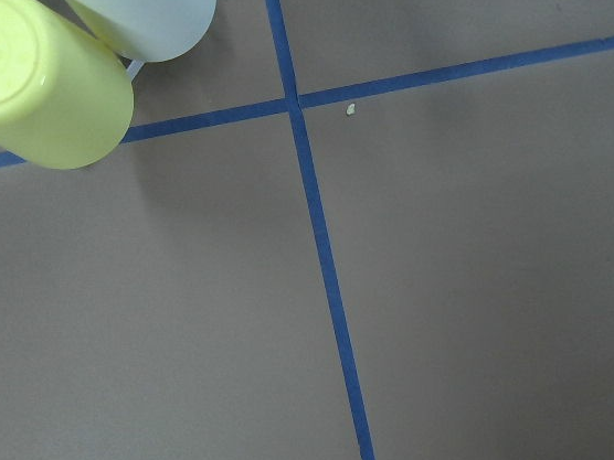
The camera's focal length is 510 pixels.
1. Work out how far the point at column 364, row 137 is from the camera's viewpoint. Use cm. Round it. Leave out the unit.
36
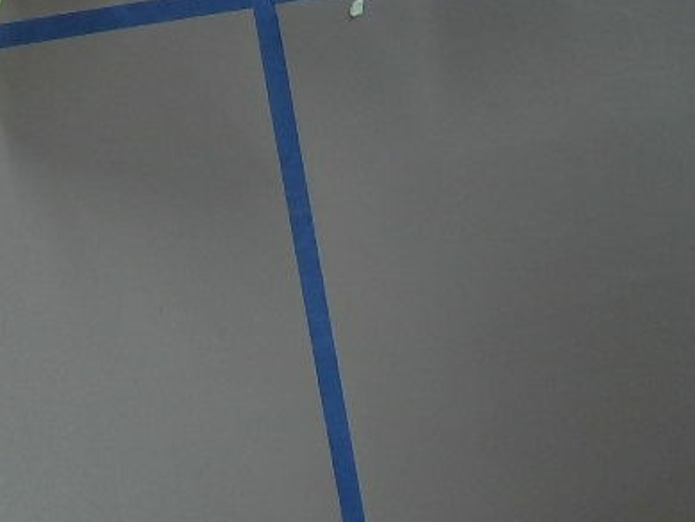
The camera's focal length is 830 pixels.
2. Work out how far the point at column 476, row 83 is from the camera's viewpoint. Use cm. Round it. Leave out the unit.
36
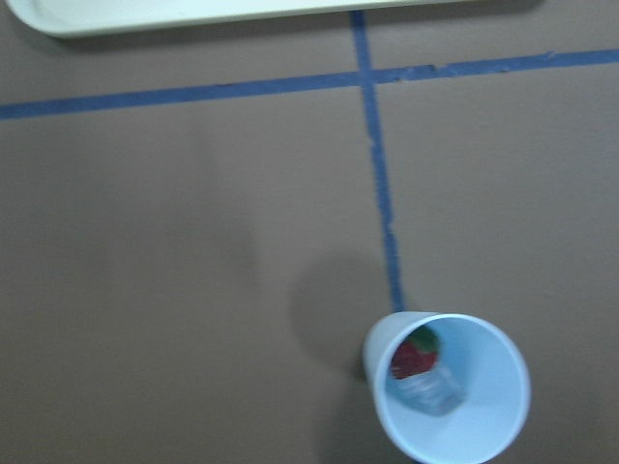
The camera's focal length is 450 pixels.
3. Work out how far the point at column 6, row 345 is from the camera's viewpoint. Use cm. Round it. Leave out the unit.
29
